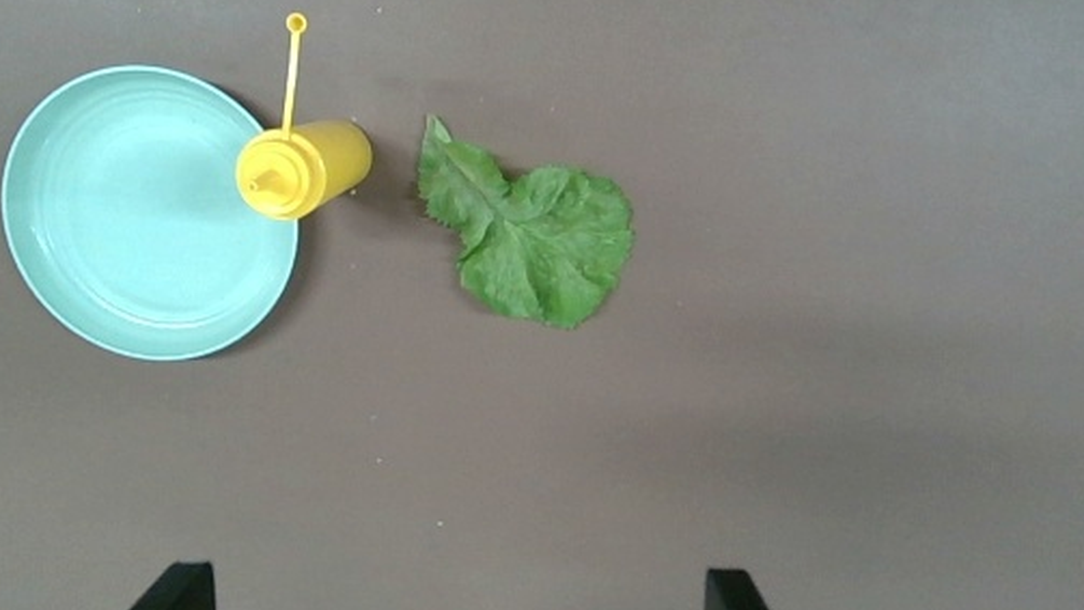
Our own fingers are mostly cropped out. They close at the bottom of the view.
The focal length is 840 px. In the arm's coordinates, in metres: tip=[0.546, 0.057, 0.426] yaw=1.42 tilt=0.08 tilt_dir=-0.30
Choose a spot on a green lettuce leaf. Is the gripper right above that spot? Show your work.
Green lettuce leaf: pixel (544, 236)
Spot straight below the gripper: (507, 255)
Error right in the picture ≈ 0.024 m
Error up in the picture ≈ 0.013 m
Picture right, in the arm's axes = (cos(yaw), sin(yaw)) = (cos(1.42), sin(1.42)) = (0.150, 0.989)
Picture up, in the arm's axes = (-sin(yaw), cos(yaw)) = (-0.989, 0.150)
Move = error right × picture right + error up × picture up = 0.024 × (0.150, 0.989) + 0.013 × (-0.989, 0.150) = (-0.009, 0.026) m
Target = tip + move = (0.546, 0.057) + (-0.009, 0.026) = (0.537, 0.083) m
Length of the move = √((-0.009)² + 0.026²) = 0.028 m
Lined up (within 0.02 m)? 0.028 ≥ 0.02, so no
